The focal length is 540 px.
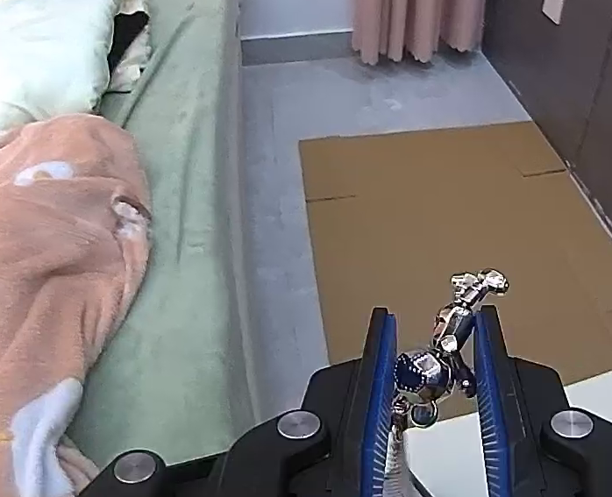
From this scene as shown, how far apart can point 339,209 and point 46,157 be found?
77.7 centimetres

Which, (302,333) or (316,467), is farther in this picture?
(302,333)

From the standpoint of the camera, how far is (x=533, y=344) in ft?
3.15

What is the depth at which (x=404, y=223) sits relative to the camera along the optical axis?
1.21m

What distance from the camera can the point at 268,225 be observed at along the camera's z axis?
48.96 inches

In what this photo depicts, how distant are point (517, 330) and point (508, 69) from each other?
37.92 inches

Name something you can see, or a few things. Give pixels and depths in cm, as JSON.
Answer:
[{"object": "dark blue faceted bead", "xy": [426, 372], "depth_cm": 11.8}, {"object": "green cover", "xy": [167, 258], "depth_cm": 58.2}]

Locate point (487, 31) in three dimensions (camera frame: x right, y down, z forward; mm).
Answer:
(607, -747, 1668)

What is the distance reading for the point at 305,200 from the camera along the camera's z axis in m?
1.29

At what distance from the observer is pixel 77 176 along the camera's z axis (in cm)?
56.9

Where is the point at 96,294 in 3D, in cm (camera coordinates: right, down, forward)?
(-21.6, 5.0, 52.1)

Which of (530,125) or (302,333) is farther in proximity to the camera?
(530,125)

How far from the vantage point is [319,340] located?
1.02 m

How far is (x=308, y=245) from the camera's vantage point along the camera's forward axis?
3.908ft

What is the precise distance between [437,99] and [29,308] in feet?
4.50

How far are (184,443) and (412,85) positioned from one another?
1.44 metres

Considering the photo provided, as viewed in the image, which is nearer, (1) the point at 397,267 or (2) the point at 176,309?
(2) the point at 176,309

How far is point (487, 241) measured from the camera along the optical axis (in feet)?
3.77
